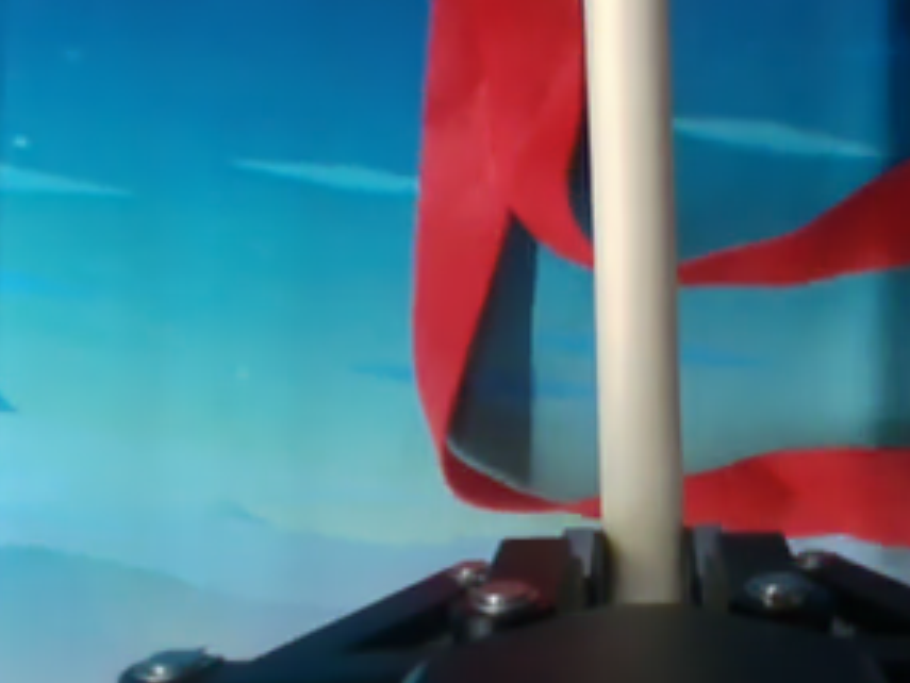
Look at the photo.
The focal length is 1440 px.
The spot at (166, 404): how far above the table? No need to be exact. 0 centimeters
